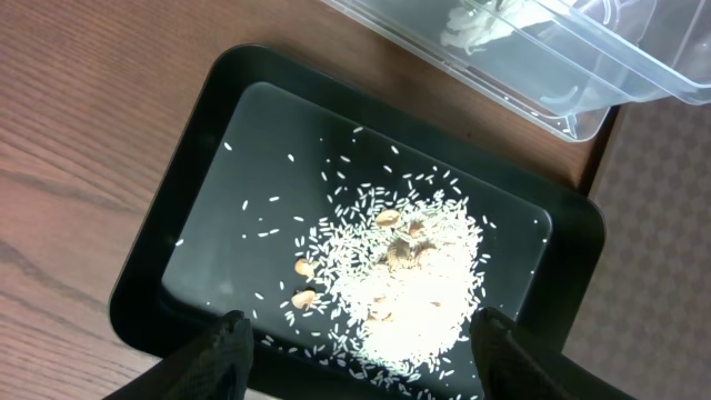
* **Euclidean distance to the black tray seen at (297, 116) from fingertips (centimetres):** 17.9
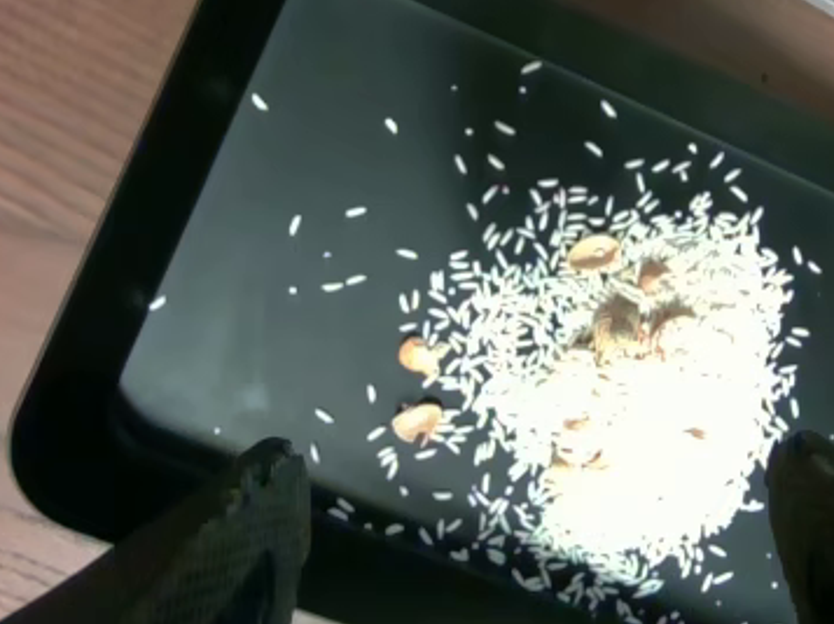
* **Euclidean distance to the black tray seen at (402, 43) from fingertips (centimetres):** 17.9
